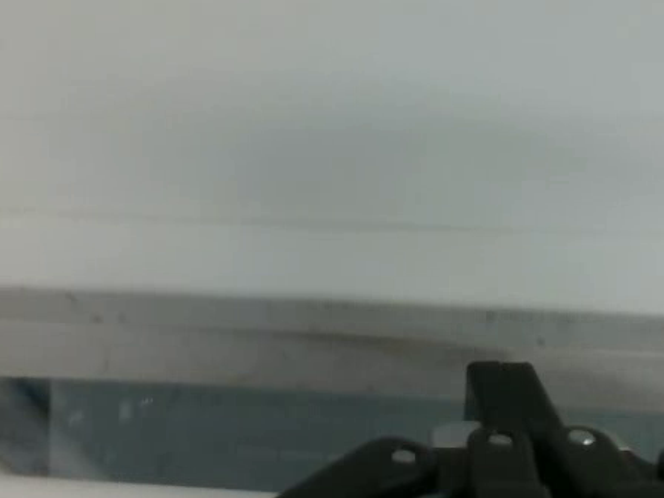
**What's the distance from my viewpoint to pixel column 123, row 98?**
9 in from the camera.

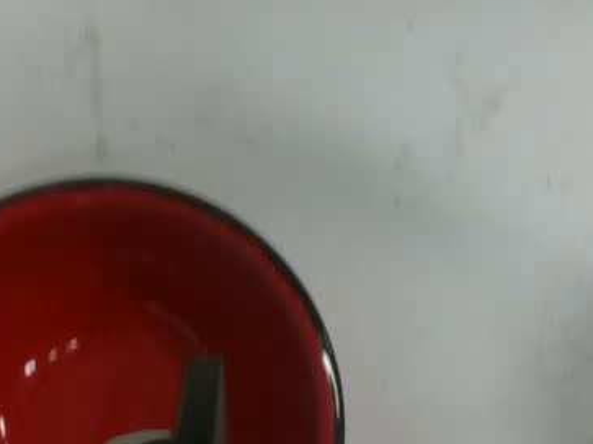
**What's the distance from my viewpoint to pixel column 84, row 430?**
13 in from the camera.

